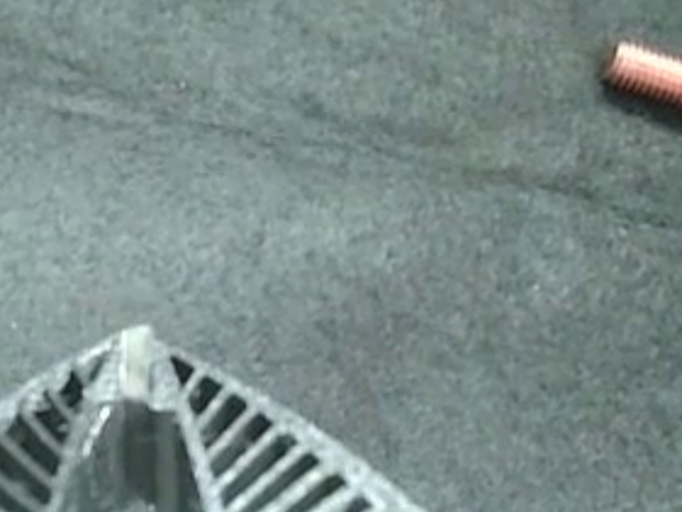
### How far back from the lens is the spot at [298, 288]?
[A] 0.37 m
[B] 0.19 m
B

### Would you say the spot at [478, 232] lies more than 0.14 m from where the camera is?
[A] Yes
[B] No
A

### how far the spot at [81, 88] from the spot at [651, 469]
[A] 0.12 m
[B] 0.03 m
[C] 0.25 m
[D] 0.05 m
A

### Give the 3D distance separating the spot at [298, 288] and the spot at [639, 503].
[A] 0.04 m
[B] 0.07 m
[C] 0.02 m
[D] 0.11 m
B

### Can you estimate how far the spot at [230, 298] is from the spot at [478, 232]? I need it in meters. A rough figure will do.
0.05 m.

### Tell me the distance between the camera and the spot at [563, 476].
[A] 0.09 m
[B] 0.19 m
B

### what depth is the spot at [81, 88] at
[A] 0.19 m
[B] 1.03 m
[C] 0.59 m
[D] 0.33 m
A

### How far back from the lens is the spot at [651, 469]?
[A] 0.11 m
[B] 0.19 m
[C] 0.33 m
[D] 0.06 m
B

